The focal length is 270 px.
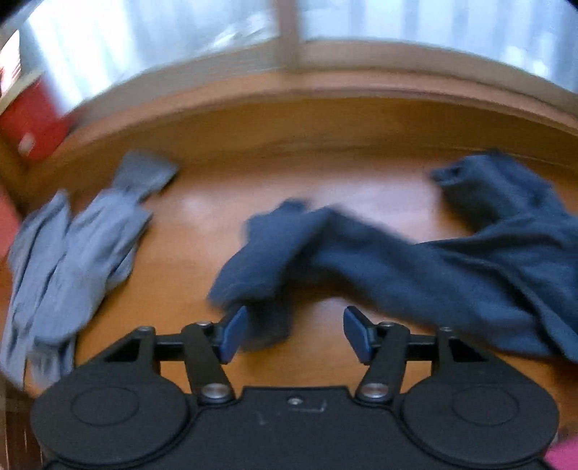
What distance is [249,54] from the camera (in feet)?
1.087

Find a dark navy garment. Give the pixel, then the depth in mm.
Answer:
(415, 268), 204 mm

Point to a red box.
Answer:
[33,123]

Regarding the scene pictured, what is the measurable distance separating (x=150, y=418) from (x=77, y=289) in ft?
1.009

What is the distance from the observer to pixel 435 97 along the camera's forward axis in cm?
28.0

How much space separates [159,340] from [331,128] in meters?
0.323

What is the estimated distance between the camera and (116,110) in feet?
1.267

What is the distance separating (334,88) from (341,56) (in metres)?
0.092

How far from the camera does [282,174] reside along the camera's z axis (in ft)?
1.090

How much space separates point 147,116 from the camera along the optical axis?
324 millimetres

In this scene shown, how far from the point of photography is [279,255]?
7.21 inches

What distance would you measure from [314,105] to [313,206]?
0.133 metres

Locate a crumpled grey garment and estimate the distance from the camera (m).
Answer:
(72, 253), 0.271 m

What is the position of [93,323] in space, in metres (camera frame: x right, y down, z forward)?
(-0.250, 0.098, 0.250)

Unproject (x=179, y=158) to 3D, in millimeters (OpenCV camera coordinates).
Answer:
(-174, -128, 363)

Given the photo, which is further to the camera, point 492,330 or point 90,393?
point 492,330

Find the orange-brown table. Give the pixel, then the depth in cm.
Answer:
[202, 231], 30.2 cm

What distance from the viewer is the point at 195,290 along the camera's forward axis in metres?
0.262

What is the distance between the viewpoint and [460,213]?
26.3cm

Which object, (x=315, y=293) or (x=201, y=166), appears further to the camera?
(x=201, y=166)

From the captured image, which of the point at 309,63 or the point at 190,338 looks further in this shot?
the point at 309,63
